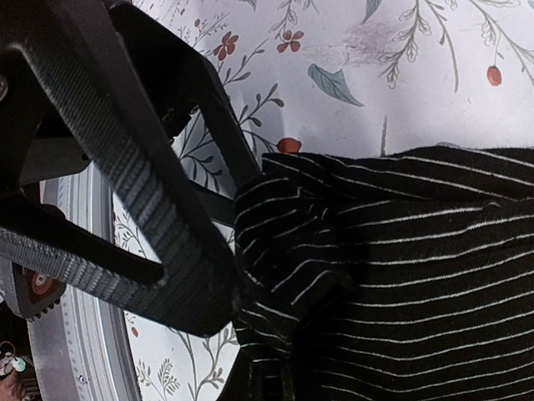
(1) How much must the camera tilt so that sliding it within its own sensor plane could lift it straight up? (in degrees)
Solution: 55°
